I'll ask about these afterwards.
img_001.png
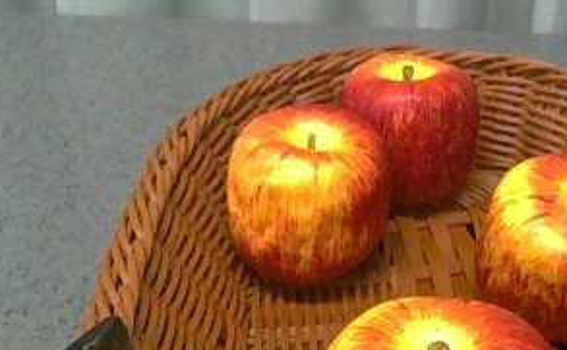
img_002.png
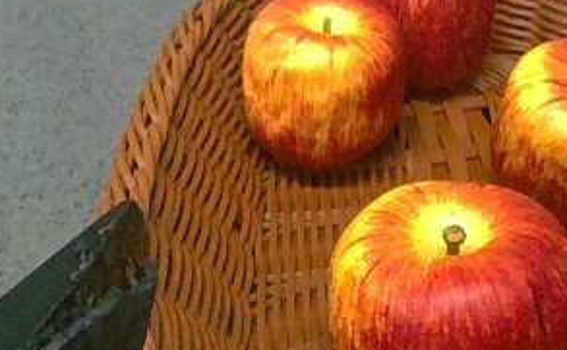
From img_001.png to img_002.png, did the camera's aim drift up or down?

Down

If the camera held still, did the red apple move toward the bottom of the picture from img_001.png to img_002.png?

No

